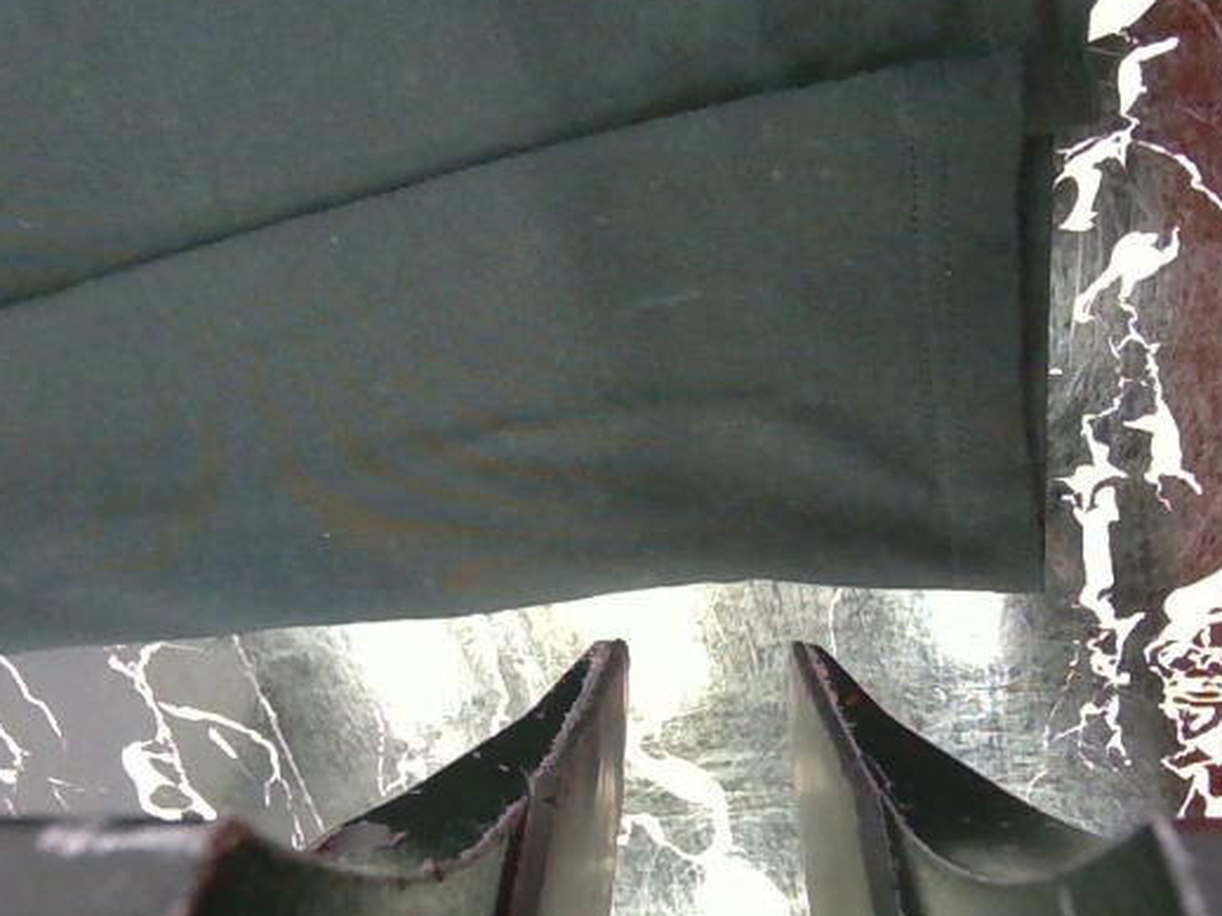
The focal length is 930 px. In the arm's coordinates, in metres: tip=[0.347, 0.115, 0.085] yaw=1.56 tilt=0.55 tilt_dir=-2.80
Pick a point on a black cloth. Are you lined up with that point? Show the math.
Black cloth: at (406, 290)
Where the gripper would land: (772, 515)
Error right in the image ≈ -0.086 m
Error up in the image ≈ 0.050 m
Image right, in the arm's axes = (cos(yaw), sin(yaw)) = (cos(1.56), sin(1.56)) = (0.011, 1.000)
Image up, in the arm's axes = (-sin(yaw), cos(yaw)) = (-1.000, 0.011)
Move = error right × image right + error up × image up = -0.086 × (0.011, 1.000) + 0.050 × (-1.000, 0.011) = (-0.051, -0.085) m
Target = tip + move = (0.347, 0.115) + (-0.051, -0.085) = (0.296, 0.030) m
Distance to move = √((-0.051)² + (-0.085)²) = 0.099 m
Lined up (within 0.02 m)? 0.099 ≥ 0.02, so no
